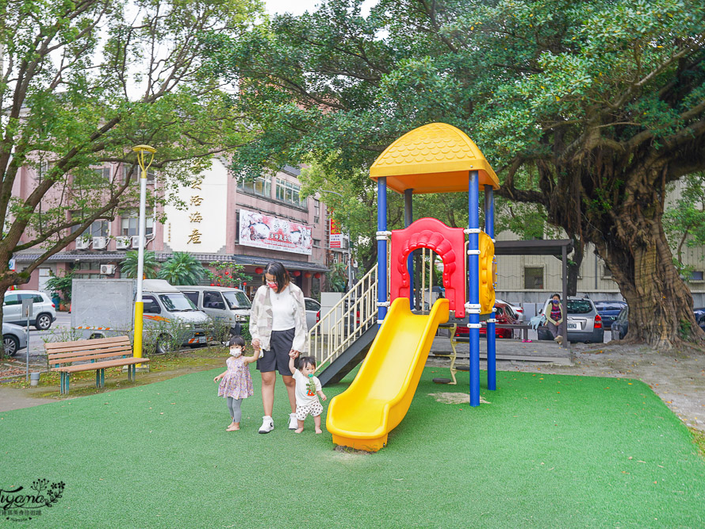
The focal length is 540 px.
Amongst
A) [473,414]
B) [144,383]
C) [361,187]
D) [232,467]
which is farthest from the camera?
[361,187]

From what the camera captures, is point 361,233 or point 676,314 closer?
point 676,314

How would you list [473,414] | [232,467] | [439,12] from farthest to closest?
[439,12] > [473,414] > [232,467]

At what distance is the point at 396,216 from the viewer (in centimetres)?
2594

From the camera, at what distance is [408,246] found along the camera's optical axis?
7972 mm

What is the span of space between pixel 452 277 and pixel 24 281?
10.1m

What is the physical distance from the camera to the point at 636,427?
20.4ft

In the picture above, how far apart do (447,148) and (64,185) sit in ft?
34.2

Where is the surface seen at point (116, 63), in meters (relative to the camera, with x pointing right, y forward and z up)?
(-5.68, 13.16, 4.86)

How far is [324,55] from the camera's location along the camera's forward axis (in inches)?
482

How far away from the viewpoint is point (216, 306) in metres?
17.2

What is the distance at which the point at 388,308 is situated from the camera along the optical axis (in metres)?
7.93

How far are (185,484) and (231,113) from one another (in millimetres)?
11562

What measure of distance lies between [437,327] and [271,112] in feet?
23.1

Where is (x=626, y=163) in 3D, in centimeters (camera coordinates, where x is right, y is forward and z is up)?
(697, 1356, 256)

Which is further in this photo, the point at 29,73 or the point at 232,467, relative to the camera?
the point at 29,73

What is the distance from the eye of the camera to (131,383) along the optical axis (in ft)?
31.3

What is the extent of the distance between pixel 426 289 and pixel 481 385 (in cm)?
979

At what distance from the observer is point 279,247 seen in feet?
114

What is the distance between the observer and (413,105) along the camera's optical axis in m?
10.7

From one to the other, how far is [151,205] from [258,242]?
16.7 m

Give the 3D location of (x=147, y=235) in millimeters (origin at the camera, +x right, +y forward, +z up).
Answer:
(-11528, 30616, 1652)

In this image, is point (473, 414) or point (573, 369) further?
point (573, 369)
